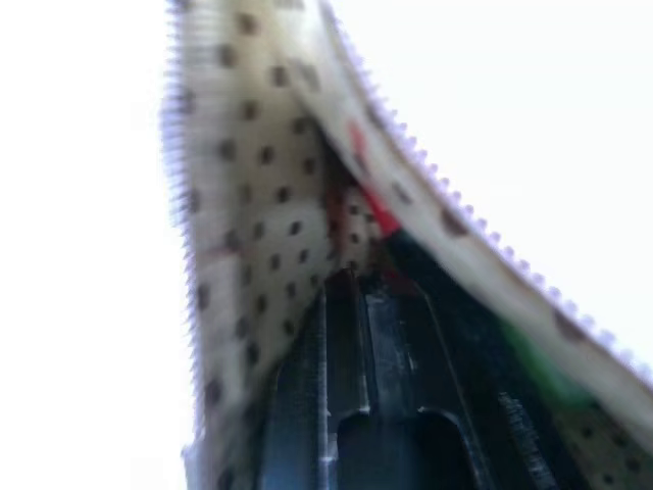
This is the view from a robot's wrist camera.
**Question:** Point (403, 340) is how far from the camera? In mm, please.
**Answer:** about 61mm

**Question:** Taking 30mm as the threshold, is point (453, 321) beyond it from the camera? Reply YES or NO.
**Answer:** YES

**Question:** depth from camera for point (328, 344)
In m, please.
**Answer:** about 0.062m

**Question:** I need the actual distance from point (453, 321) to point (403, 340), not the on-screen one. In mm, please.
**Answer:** about 9mm

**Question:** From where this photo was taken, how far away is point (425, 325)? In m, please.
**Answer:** about 0.063m

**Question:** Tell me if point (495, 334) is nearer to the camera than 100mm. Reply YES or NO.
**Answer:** YES

